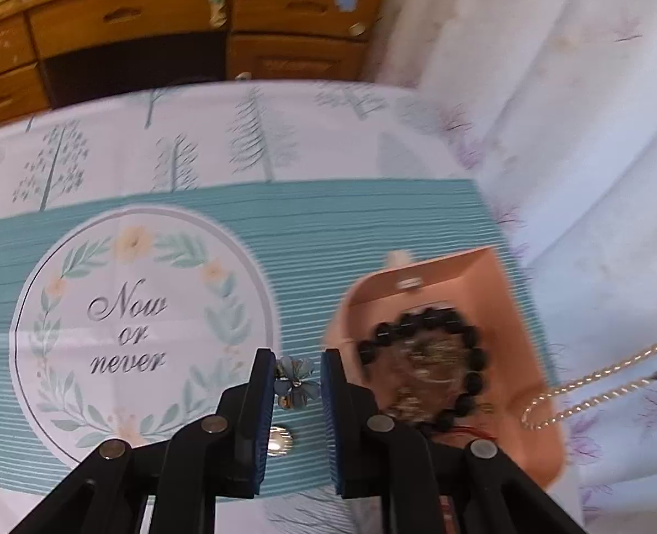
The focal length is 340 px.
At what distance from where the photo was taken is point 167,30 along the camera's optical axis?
1.858ft

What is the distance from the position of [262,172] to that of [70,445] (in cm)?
26.0

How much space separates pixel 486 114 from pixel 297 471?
532 millimetres

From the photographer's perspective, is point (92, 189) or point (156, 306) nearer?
point (156, 306)

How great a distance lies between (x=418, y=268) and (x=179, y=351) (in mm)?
161

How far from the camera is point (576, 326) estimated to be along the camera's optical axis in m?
0.331

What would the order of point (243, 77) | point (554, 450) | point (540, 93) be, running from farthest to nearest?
point (243, 77), point (540, 93), point (554, 450)

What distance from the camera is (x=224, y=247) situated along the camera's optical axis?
238mm

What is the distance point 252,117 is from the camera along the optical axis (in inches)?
12.29

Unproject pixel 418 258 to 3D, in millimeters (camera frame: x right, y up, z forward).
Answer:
(74, 7, 270)

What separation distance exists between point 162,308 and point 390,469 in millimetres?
189

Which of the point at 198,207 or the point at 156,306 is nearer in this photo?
the point at 156,306

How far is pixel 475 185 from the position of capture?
336mm

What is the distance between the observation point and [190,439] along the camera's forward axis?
0.070m

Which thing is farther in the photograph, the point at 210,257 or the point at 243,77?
the point at 243,77

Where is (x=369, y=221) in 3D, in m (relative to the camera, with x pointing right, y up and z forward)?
(0.034, 0.038, 0.277)

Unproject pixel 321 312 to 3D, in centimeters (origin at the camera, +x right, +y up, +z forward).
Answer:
(-0.5, -3.1, 23.1)

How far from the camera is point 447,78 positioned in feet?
1.658

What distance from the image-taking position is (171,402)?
18.0 centimetres

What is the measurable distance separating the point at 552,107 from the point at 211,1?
686mm

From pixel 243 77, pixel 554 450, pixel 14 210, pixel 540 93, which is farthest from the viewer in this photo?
pixel 243 77

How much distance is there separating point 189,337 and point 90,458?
0.492 feet

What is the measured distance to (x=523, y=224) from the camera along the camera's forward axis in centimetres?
47.7
